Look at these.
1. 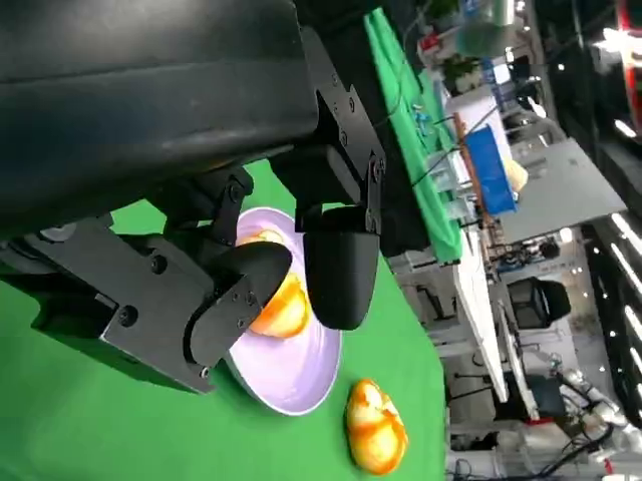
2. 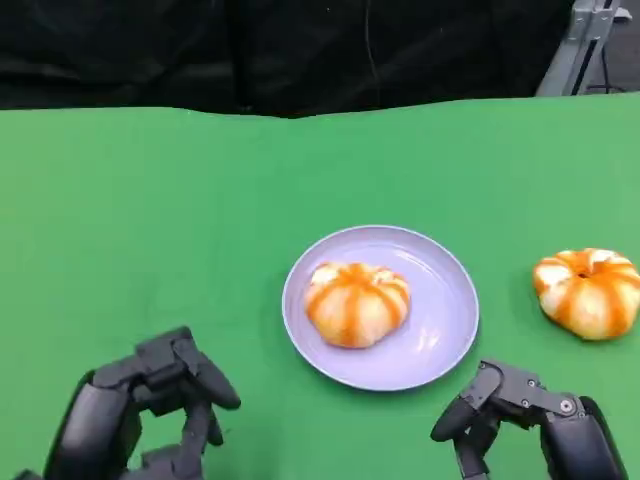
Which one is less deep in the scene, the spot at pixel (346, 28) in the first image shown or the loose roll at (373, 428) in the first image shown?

loose roll at (373, 428) in the first image shown

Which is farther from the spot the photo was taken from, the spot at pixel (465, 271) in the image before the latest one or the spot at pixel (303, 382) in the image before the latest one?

spot at pixel (465, 271) in the image before the latest one

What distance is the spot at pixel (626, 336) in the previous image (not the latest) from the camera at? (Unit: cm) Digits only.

349.6

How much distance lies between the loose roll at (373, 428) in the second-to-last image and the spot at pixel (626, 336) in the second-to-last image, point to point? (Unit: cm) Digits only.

408.8

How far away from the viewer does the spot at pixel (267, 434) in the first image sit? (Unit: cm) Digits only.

33.0

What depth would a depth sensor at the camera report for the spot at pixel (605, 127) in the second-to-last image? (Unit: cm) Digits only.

414.1

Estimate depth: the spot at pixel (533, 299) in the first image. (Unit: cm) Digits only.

231.1

